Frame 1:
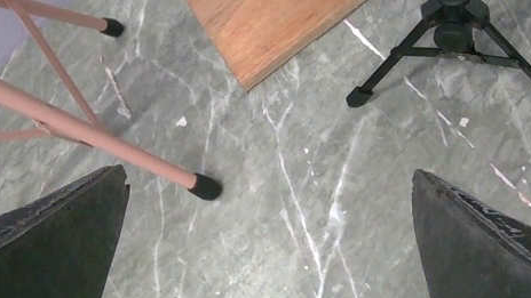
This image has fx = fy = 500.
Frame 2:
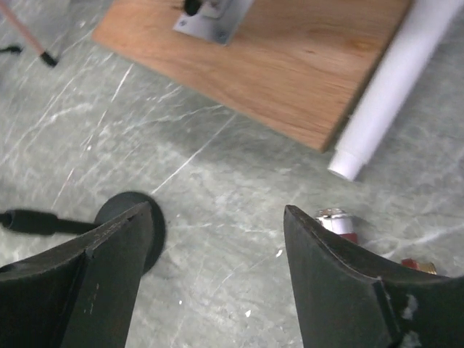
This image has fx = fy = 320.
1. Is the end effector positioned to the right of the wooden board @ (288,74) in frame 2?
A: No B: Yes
A
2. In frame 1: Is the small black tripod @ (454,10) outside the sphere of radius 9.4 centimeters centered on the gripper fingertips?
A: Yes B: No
A
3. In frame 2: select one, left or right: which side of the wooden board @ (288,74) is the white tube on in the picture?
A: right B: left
A
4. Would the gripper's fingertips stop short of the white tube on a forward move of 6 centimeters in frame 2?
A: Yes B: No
A
